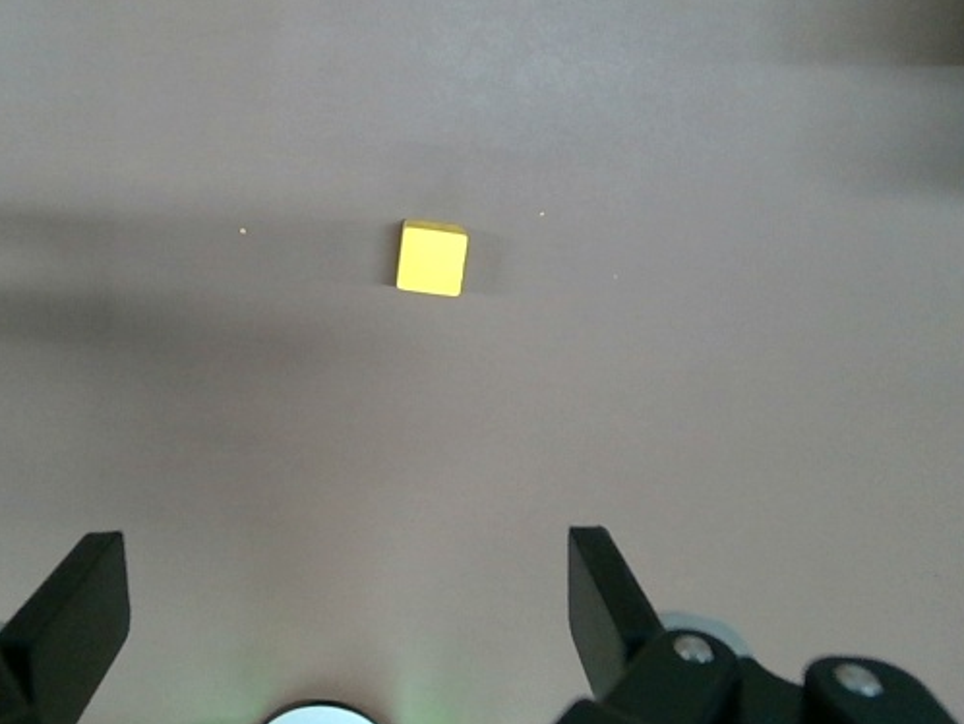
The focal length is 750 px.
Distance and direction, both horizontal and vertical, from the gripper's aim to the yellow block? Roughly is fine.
right: 4 centimetres, up: 3 centimetres
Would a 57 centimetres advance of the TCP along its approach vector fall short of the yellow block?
no
